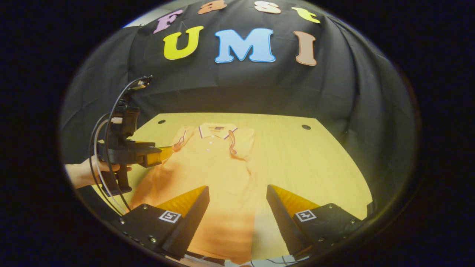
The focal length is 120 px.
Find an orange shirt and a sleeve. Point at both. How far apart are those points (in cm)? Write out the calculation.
Orange shirt: at (210, 161), depth ≈ 36.3 cm
Sleeve: at (241, 137), depth ≈ 46.7 cm
Difference across the image ≈ 13.5 cm
Depth difference = 46.7 - 36.3 = 10.4 cm
Total distance = sqrt(difference across the image^2 + depth difference^2) = sqrt(13.5^2 + 10.4^2) = 17.0 cm
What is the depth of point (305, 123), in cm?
60.0
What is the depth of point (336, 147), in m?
0.398
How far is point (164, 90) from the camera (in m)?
0.658
